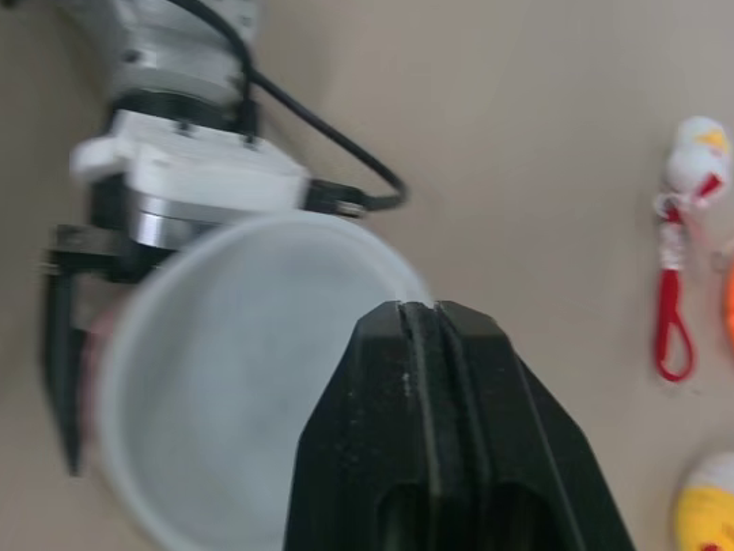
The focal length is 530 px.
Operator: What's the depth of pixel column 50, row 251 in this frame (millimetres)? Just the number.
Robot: 172
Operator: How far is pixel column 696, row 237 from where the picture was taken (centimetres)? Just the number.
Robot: 41.8
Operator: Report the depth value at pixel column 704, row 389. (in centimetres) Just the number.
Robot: 40.1
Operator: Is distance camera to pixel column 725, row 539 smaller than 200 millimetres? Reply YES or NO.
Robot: NO
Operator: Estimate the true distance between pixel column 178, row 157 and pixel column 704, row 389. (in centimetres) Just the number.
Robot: 41.6
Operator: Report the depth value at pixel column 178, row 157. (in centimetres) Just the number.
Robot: 15.5
